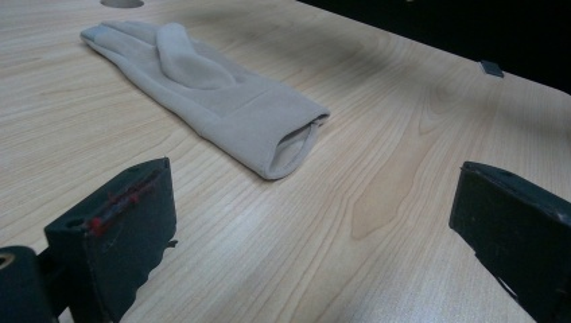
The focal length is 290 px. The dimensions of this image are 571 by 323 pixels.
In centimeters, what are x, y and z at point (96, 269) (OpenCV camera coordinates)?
(-3.6, 2.1, 5.5)

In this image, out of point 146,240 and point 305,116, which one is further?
point 305,116

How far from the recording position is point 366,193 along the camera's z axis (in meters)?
0.175

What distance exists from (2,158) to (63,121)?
1.54 inches

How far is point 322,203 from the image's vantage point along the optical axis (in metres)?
0.164

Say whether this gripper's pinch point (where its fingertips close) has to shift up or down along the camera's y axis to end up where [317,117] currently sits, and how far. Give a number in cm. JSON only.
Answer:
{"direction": "up", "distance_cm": 4.1}

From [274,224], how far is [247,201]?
20 mm

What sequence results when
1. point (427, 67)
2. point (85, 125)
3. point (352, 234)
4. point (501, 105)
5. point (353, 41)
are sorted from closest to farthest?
point (352, 234) → point (85, 125) → point (501, 105) → point (427, 67) → point (353, 41)

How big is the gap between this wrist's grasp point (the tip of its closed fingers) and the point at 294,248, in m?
0.044

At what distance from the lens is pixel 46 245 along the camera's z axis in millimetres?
120

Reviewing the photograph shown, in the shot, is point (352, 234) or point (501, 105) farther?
point (501, 105)

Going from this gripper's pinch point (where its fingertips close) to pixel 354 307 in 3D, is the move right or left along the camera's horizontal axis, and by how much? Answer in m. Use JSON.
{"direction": "right", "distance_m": 0.020}

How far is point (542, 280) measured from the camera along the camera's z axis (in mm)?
63

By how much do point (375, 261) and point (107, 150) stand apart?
16.2 cm

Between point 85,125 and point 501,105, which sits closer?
point 85,125

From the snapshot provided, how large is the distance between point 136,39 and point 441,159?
0.280 meters

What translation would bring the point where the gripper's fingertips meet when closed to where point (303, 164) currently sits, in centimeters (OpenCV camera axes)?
(0.2, -0.5, 7.4)

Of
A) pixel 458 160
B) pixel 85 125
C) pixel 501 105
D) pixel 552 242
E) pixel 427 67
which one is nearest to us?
pixel 552 242

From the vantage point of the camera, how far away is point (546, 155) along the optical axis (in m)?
0.237

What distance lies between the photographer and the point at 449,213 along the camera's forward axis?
0.564 feet

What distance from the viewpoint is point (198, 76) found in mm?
245

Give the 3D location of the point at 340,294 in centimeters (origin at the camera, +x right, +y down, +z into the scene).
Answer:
(2.4, 5.7, 12.6)

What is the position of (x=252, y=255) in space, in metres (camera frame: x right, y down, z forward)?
(-0.015, 0.043, 0.134)

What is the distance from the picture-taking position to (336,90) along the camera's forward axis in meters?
0.270

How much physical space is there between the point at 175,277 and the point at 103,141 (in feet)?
0.344

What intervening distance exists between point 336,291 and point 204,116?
0.144 metres

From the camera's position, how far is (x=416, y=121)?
249mm
